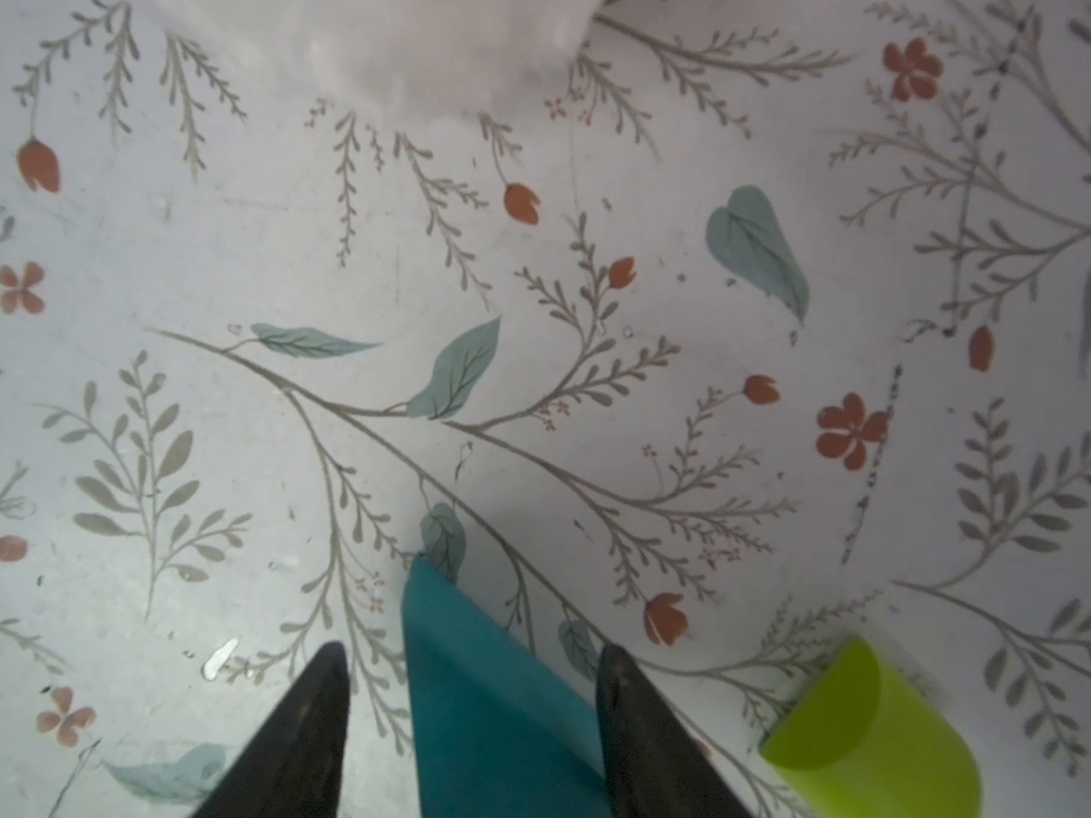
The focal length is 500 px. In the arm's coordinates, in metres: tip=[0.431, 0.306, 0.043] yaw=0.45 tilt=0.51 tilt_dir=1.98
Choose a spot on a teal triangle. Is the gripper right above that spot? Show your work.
Teal triangle: pixel (482, 728)
Where the gripper would land: (472, 627)
Gap right in the picture ≈ 0.001 m
Gap up in the picture ≈ -0.007 m
Picture right, in the arm's axes = (cos(yaw), sin(yaw)) = (cos(0.45), sin(0.45)) = (0.900, 0.435)
Picture up, in the arm's axes = (-sin(yaw), cos(yaw)) = (-0.435, 0.900)
Move = gap right * picture right + gap up * picture up = 0.001 * (0.900, 0.435) + (-0.007) * (-0.435, 0.900) = (0.004, -0.006) m
New position = tip + move = (0.431, 0.306) + (0.004, -0.006) = (0.435, 0.300) m
Distance to move = sqrt(0.004^2 + (-0.006)^2) = 0.007 m
Lined up (within 0.02 m)? 0.007 < 0.02, so yes
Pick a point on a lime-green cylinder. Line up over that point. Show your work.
Lime-green cylinder: pixel (879, 752)
Where the gripper would land: (472, 627)
Gap right in the picture ≈ 0.084 m
Gap up in the picture ≈ -0.019 m
Picture right, in the arm's axes = (cos(yaw), sin(yaw)) = (cos(0.45), sin(0.45)) = (0.900, 0.435)
Picture up, in the arm's axes = (-sin(yaw), cos(yaw)) = (-0.435, 0.900)
Move = gap right * picture right + gap up * picture up = 0.084 * (0.900, 0.435) + (-0.019) * (-0.435, 0.900) = (0.084, 0.019) m
New position = tip + move = (0.431, 0.306) + (0.084, 0.019) = (0.515, 0.325) m
Distance to move = sqrt(0.084^2 + 0.019^2) = 0.086 m
Already lined up (within 0.02 m)? 0.086 >= 0.02, so no
